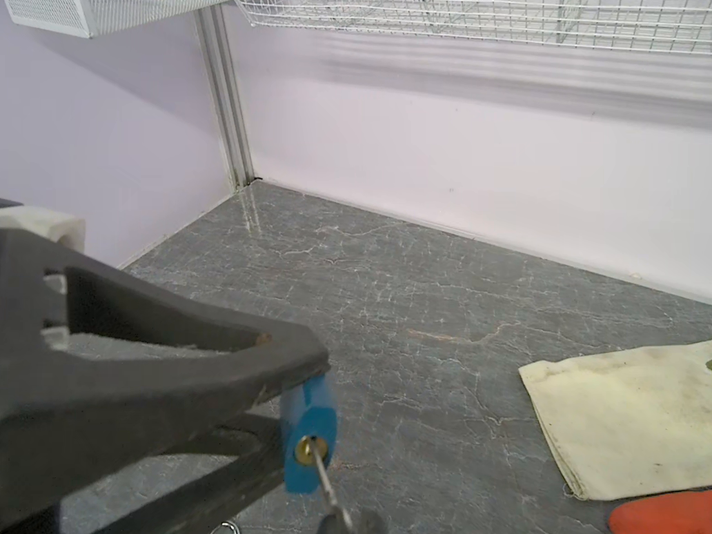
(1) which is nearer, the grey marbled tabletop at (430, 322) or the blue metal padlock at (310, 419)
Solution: The blue metal padlock, by the look of it.
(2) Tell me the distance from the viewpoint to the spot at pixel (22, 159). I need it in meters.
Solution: About 0.553 m.
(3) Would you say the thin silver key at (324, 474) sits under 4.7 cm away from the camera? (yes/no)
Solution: no
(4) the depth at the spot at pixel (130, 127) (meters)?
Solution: It's about 0.666 m away.
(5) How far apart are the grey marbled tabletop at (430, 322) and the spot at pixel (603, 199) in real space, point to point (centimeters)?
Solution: I get 25.4 cm.
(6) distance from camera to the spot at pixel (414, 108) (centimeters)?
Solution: About 63.9 cm.
